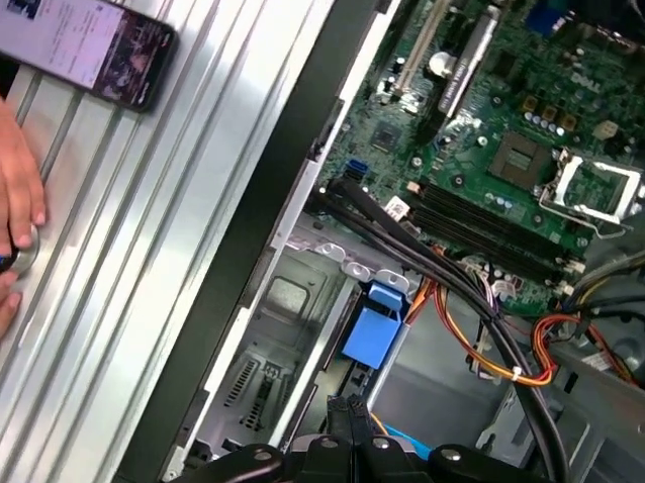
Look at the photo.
Question: Distance of the spot at [467, 224] from the lens? I need it in cm.
Answer: 33.8 cm.

Question: Is the separation between the phone located at [91, 44] and the camera under 20 cm?
Answer: No.

Question: quick q: the spot at [286, 145] farther from cam than the spot at [300, 276]?
Answer: No.

Question: I'd like to know which is nearer the camera: the spot at [508, 233] or the spot at [479, 52].
Answer: The spot at [479, 52].

Question: Camera distance of the spot at [113, 340]? I need it in cm.
Answer: 36.1 cm.

Question: Depth to the spot at [329, 166], please. I need it in cm.
Answer: 33.9 cm.

